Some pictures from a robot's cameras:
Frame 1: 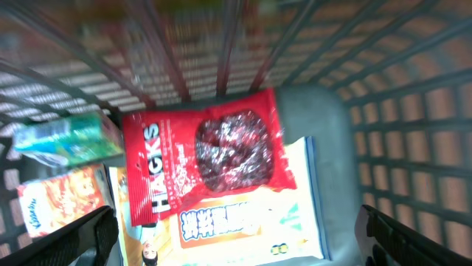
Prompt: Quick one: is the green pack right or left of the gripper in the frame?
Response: left

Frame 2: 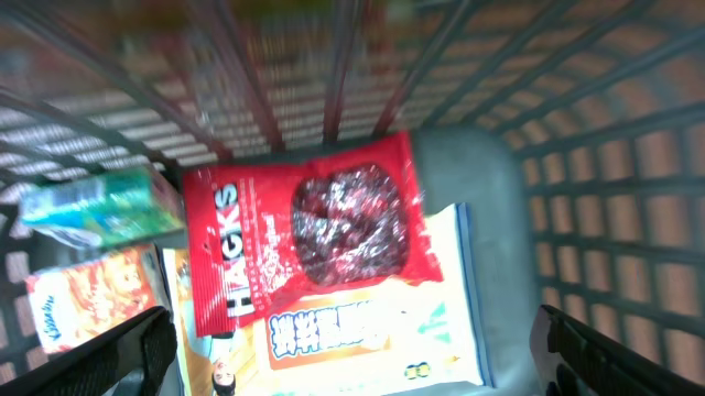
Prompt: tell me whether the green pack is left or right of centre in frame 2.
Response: left

